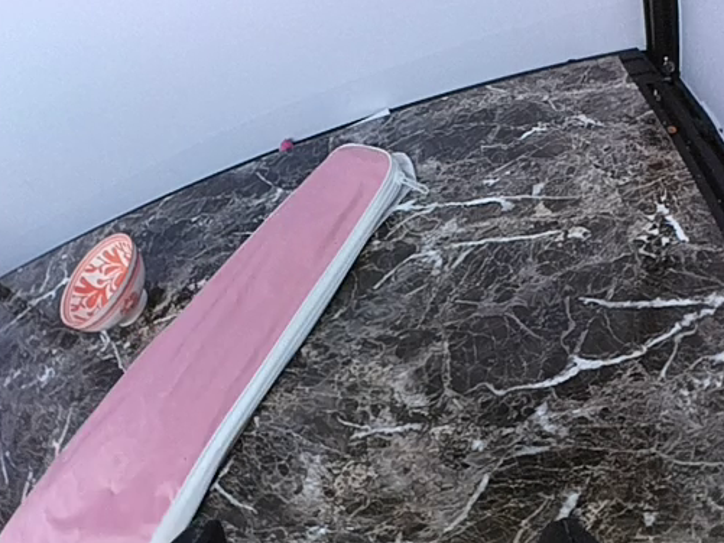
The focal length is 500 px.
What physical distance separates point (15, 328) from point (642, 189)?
0.82m

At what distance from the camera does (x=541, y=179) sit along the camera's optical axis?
377mm

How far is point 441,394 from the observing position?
30.8 centimetres

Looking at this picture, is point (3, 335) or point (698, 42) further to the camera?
point (3, 335)

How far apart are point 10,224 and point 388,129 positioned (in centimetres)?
67.2

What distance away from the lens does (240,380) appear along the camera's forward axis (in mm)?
361

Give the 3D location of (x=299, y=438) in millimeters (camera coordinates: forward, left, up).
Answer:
(332, 44, -117)

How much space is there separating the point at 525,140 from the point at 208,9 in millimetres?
347

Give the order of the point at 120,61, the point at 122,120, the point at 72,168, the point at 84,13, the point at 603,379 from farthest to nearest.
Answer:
the point at 72,168 → the point at 122,120 → the point at 120,61 → the point at 84,13 → the point at 603,379

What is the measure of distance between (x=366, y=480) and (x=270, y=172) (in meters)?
0.36

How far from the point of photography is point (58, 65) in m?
0.49

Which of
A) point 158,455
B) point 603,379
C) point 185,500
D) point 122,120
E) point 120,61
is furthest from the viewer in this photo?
point 122,120

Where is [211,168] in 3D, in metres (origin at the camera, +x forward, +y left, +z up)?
(0.624, 0.198, 0.137)

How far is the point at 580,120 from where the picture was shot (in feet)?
1.30

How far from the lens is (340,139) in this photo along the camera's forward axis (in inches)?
20.58

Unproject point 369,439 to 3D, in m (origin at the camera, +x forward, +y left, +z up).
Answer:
(0.310, -0.004, -0.110)

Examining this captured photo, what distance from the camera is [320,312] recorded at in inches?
15.07

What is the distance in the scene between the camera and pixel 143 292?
50.0cm

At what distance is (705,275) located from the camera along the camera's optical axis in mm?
273

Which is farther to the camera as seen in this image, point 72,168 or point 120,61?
point 72,168

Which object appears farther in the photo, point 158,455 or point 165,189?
point 165,189

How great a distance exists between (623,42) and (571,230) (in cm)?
28.4

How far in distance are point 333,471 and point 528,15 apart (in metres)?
0.46
